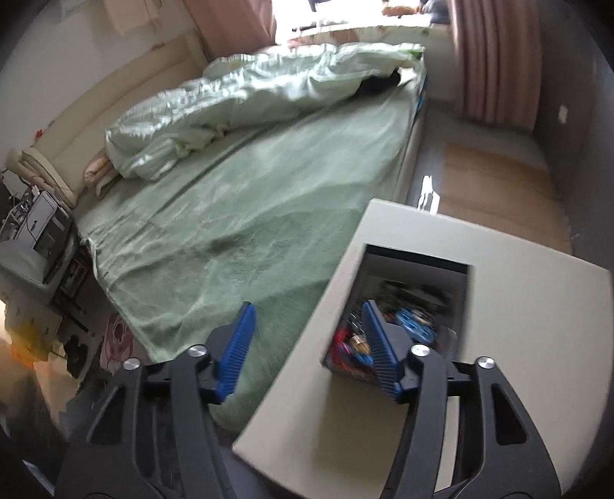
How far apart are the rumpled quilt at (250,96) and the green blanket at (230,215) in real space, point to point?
~43.6 centimeters

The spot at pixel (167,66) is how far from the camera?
~141.2 centimeters

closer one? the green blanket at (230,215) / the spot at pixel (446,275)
The spot at pixel (446,275)

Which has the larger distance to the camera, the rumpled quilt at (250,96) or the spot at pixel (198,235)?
The rumpled quilt at (250,96)

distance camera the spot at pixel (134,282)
~36.8 centimeters

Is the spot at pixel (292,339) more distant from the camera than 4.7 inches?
Yes

